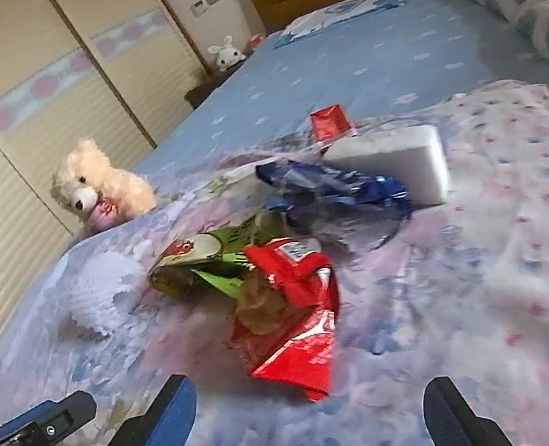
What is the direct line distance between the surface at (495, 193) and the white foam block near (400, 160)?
approx 0.067 m
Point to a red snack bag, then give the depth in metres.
(296, 317), 0.180 m
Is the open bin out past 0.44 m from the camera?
I can't tell, because I don't see any open bin.
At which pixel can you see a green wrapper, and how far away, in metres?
(207, 261), 0.273 m
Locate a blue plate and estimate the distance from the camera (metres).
I'd need a view that shows the blue plate, and this one doesn't.
